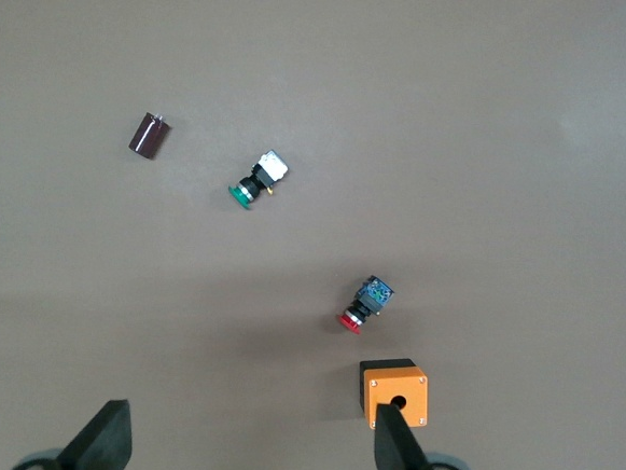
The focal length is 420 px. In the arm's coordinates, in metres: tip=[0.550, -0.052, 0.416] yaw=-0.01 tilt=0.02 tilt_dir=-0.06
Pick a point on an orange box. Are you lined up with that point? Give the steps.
Orange box: pixel (390, 382)
Going straight down, the gripper lands at: (268, 268)
Error right in the image ≈ 0.156 m
Error up in the image ≈ -0.141 m
Image right, in the arm's axes = (cos(yaw), sin(yaw)) = (cos(-0.01), sin(-0.01)) = (1.000, -0.010)
Image up, in the arm's axes = (-sin(yaw), cos(yaw)) = (0.010, 1.000)
Move = error right × image right + error up × image up = 0.156 × (1.000, -0.010) + (-0.141) × (0.010, 1.000) = (0.155, -0.143) m
New position = tip + move = (0.550, -0.052) + (0.155, -0.143) = (0.705, -0.195) m
Length of the move = √(0.155² + (-0.143)²) = 0.211 m
Lined up (within 0.02 m)? 0.211 ≥ 0.02, so no
